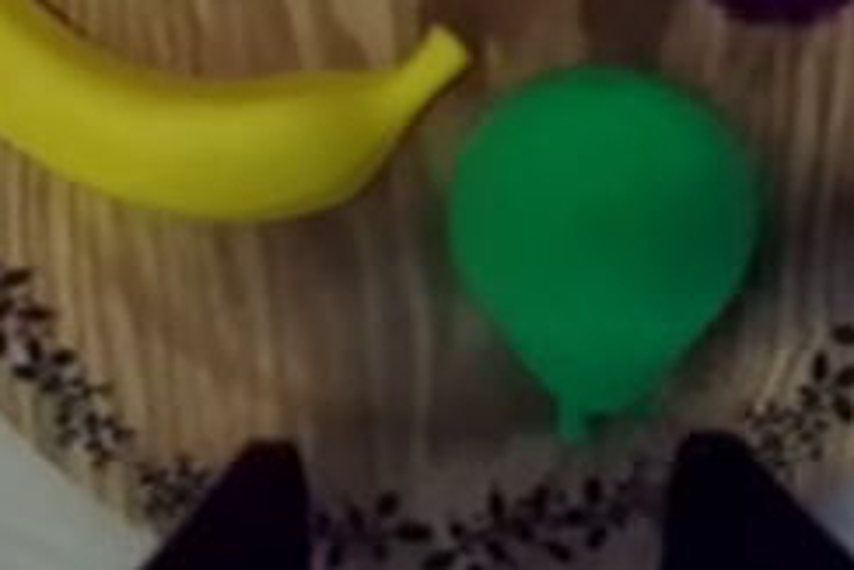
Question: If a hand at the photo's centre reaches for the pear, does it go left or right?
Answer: Right

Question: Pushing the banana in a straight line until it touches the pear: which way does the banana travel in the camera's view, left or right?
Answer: Right

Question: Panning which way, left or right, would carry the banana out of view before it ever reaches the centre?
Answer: Right

